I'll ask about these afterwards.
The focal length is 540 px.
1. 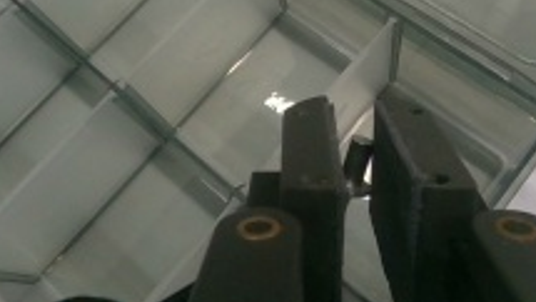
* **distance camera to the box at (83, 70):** 20 cm
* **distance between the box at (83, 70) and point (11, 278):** 8 cm
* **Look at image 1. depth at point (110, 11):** 20 cm
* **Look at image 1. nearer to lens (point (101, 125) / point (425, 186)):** point (425, 186)
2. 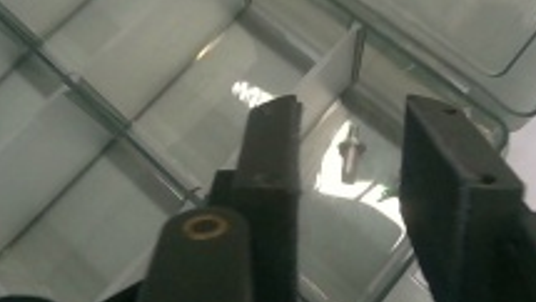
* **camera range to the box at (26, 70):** 19 cm
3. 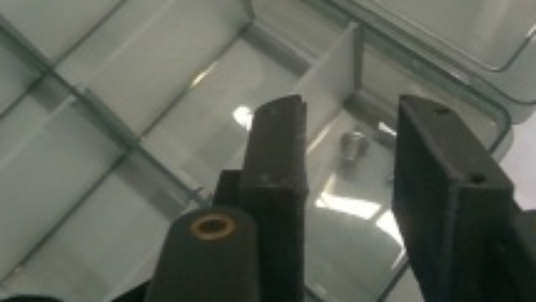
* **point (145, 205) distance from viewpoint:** 18 cm
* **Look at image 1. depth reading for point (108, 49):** 20 cm
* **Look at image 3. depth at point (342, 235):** 17 cm
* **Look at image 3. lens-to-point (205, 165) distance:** 18 cm
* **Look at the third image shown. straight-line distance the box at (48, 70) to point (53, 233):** 6 cm
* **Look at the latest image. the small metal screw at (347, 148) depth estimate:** 17 cm
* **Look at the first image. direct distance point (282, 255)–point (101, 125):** 10 cm
